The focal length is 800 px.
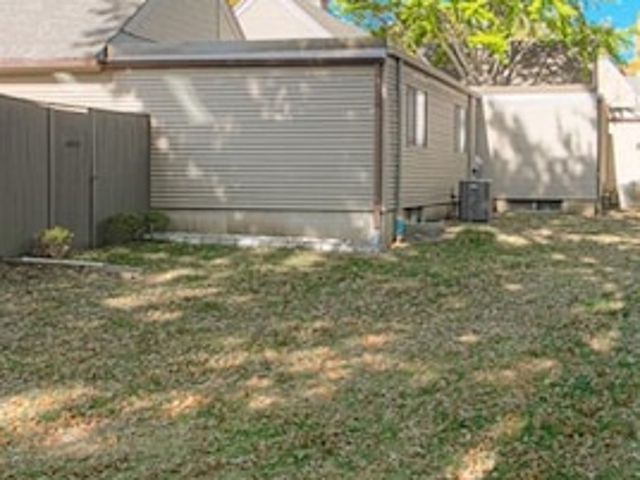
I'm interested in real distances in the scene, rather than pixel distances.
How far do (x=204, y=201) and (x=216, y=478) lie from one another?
915cm

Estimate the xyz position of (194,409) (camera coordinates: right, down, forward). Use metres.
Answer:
(-0.67, 0.94, 4.81)

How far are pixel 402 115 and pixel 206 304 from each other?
5848 mm

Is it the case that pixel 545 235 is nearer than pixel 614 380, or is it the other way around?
pixel 614 380

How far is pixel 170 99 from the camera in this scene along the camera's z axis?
12786mm

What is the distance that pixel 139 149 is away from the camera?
12602 mm

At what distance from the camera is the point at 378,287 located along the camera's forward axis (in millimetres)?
8587

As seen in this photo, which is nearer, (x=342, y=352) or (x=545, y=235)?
(x=342, y=352)

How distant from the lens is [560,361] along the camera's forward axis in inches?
209

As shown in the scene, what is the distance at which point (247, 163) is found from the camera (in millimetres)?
12381

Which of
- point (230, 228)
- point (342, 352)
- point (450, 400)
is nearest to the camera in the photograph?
point (450, 400)

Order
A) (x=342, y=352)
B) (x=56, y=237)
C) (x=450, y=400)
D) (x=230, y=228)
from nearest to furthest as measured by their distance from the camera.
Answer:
(x=450, y=400)
(x=342, y=352)
(x=56, y=237)
(x=230, y=228)

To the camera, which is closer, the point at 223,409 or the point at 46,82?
the point at 223,409

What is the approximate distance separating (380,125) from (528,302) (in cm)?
479

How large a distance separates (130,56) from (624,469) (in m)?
10.9

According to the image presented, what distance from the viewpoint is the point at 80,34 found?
13688 mm

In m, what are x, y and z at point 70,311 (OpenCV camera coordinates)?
(-2.13, 0.61, 7.70)

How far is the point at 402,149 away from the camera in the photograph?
12.6 metres

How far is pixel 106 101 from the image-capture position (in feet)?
43.4

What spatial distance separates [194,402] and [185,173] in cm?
813

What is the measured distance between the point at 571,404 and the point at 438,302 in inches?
128

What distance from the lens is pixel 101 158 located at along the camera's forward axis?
11.8 metres

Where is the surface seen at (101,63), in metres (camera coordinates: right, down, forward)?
(-3.24, -2.73, 12.94)
